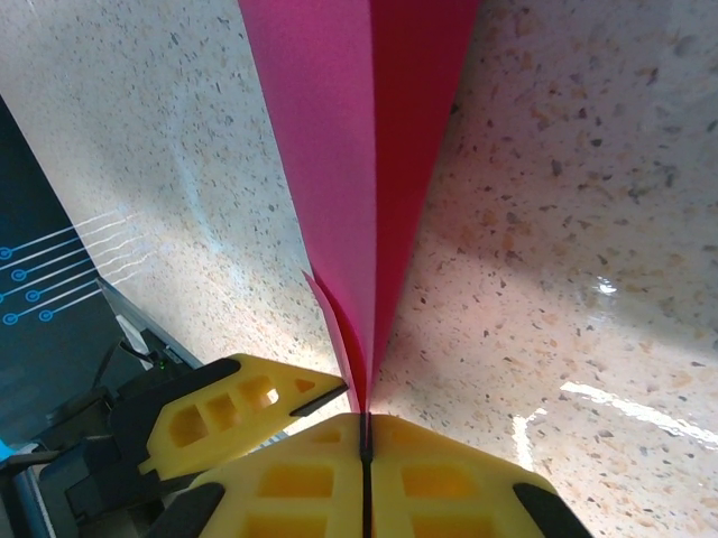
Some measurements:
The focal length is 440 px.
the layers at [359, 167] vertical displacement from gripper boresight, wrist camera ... Up by 48 millimetres
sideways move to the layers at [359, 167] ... Left by 2 millimetres
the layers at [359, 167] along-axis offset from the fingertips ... 41 millimetres
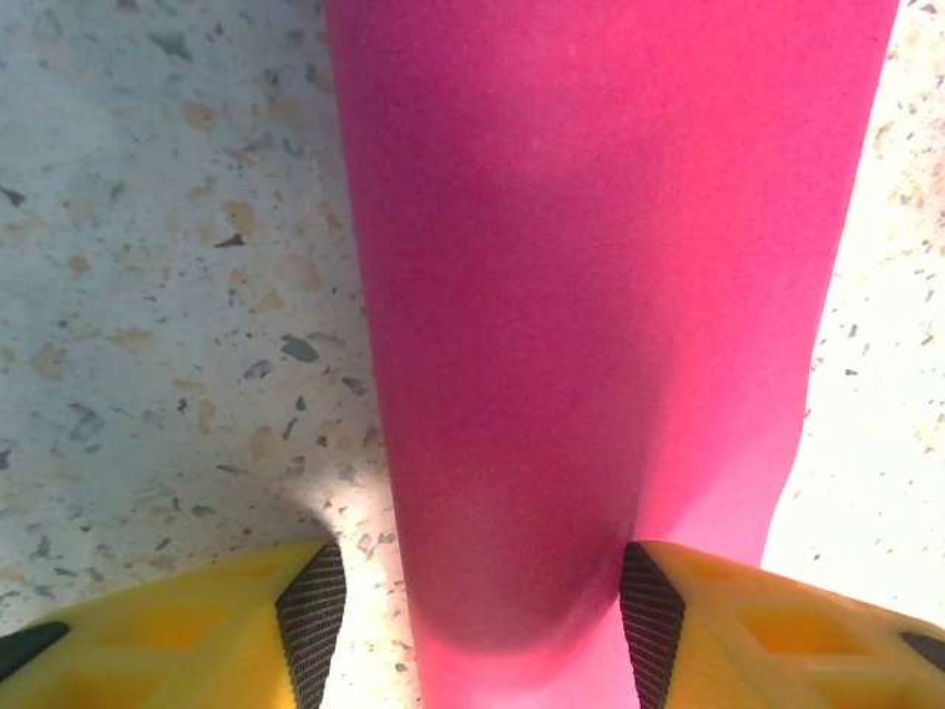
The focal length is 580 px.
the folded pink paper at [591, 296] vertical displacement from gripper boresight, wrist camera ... Up by 42 millimetres
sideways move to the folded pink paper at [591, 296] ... Right by 16 millimetres
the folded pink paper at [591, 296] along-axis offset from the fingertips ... 11 millimetres
